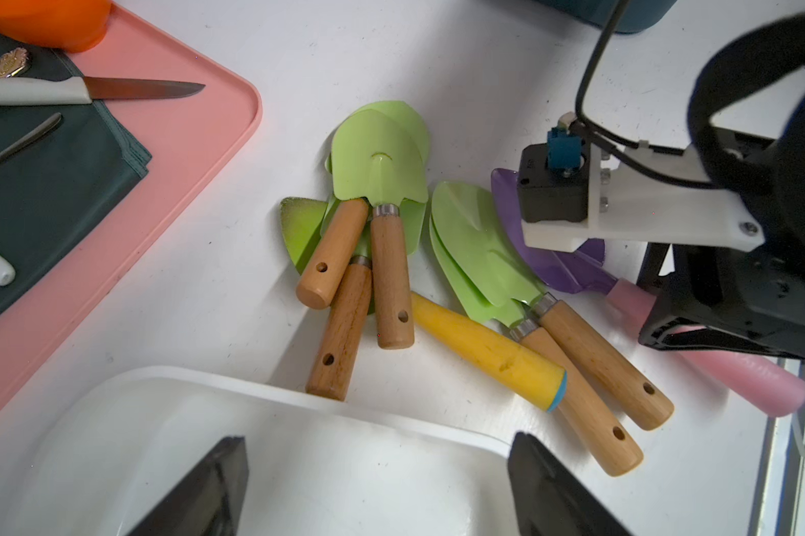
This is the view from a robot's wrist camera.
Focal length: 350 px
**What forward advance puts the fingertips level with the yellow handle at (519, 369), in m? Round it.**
0.08 metres

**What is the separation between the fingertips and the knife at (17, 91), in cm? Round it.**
39 centimetres

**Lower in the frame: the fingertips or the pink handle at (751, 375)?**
the fingertips

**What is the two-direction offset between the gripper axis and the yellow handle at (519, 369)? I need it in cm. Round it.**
right 8 centimetres, down 5 centimetres

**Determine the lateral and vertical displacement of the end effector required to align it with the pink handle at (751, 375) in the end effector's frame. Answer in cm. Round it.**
right 20 centimetres, down 5 centimetres

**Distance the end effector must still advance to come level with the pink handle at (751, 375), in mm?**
77 millimetres

